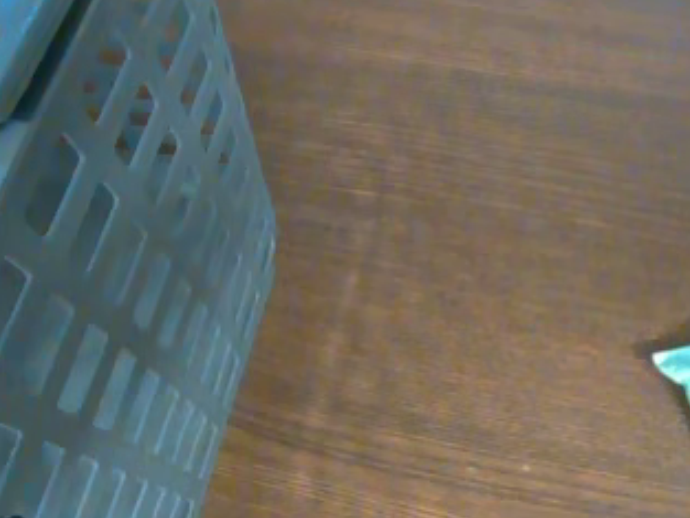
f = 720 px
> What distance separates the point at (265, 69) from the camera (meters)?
0.525 m
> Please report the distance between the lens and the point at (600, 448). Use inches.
14.2 in
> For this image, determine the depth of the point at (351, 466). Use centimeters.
38.1 cm
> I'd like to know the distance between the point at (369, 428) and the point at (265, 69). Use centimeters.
27.4 cm
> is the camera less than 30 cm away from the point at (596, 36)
No
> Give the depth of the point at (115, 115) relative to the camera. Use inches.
8.5 in
